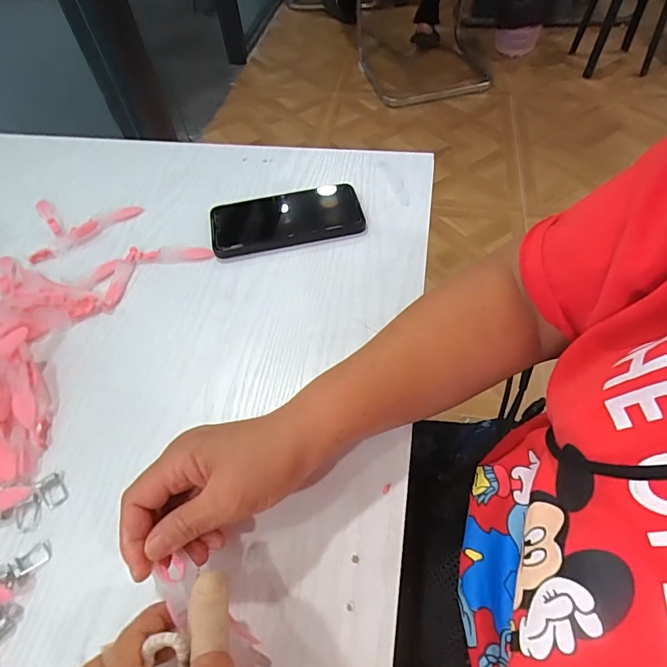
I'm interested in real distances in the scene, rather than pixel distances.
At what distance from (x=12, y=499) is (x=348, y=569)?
0.799 feet

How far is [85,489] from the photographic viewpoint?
12.87 inches

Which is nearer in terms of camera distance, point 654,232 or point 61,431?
point 654,232

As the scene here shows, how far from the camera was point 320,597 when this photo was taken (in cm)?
27.8

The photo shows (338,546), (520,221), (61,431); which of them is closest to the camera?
(338,546)

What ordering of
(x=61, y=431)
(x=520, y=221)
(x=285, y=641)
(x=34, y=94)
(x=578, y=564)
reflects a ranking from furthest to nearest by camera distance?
(x=34, y=94)
(x=520, y=221)
(x=61, y=431)
(x=285, y=641)
(x=578, y=564)

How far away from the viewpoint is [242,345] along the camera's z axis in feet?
1.296

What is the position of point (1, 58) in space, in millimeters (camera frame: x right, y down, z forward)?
(-1150, -953, 1545)

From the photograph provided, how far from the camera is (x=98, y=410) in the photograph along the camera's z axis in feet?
1.188

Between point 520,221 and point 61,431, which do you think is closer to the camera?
point 61,431

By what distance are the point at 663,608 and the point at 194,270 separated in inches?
16.80

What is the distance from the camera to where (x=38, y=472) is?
33.6 centimetres

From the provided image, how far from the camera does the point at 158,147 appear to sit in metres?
0.596

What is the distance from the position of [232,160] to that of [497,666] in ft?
1.854

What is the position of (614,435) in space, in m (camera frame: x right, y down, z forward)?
(0.134, 0.048, 0.212)

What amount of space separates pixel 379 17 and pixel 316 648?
2735 mm

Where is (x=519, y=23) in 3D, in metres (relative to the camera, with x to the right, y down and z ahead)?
(0.675, -1.124, 1.617)

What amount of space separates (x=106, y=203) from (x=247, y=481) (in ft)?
1.395

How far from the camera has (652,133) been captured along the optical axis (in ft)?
4.730

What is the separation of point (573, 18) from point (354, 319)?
2045 mm

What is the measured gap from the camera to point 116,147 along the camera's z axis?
1.913ft

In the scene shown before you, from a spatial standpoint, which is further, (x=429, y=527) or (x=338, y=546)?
(x=429, y=527)

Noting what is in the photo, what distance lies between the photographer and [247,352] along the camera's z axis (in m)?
0.390
